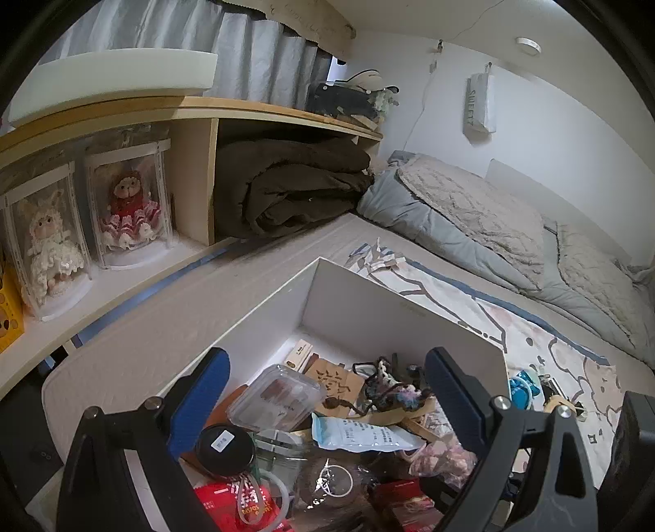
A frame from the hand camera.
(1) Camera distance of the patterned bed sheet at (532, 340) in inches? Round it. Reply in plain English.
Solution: Close to 17 inches.
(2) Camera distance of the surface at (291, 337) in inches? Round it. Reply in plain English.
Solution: Close to 13 inches.
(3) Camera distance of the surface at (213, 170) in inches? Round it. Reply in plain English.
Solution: Close to 15 inches.
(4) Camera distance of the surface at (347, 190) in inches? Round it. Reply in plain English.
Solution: Close to 27 inches.
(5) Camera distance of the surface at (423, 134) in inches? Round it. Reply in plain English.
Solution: Close to 40 inches.
